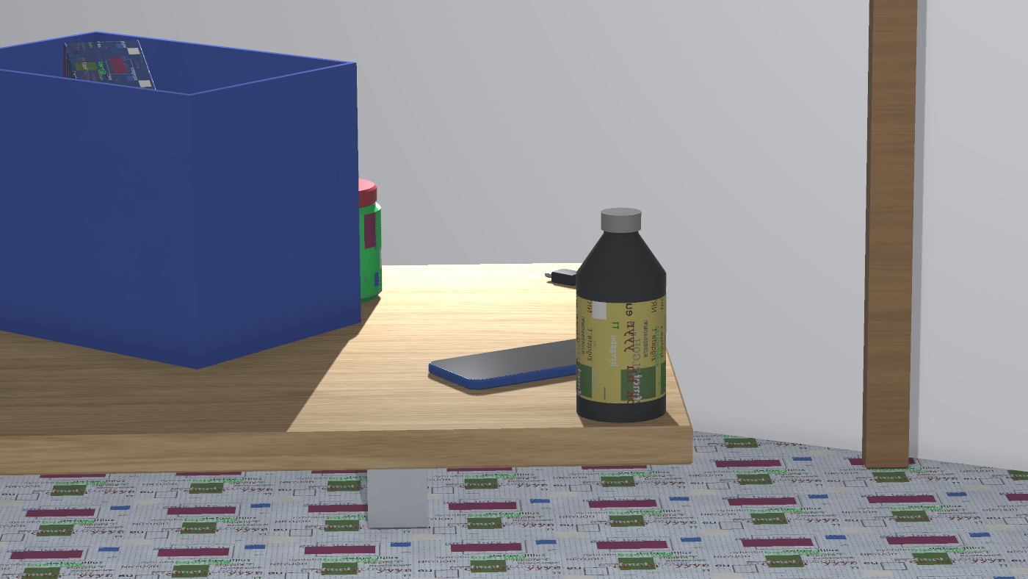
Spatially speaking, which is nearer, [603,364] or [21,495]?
[603,364]

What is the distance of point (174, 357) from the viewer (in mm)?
2741

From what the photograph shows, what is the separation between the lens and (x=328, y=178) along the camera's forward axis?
111.15 inches

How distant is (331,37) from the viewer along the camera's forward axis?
6.046 meters

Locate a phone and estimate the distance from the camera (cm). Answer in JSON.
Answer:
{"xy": [509, 366], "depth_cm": 269.7}

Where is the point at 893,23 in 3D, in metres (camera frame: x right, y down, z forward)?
(0.604, -0.424, 5.470)

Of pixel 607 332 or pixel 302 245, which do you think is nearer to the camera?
pixel 607 332

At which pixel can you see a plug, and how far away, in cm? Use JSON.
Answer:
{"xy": [562, 276], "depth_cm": 301.2}

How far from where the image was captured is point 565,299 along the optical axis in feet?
9.707

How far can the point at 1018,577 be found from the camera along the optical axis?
5.063 m

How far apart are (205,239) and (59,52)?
1.119 ft

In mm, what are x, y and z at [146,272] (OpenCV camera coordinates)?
(-293, -13, 2743)

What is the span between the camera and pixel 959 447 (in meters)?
5.662

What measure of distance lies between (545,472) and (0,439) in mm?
3132

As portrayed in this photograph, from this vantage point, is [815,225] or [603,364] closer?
[603,364]

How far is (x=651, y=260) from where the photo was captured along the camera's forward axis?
100.56 inches

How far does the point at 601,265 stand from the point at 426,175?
3482 mm

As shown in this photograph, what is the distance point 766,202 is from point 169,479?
1.090 m

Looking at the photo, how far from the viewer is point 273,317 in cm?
279.2
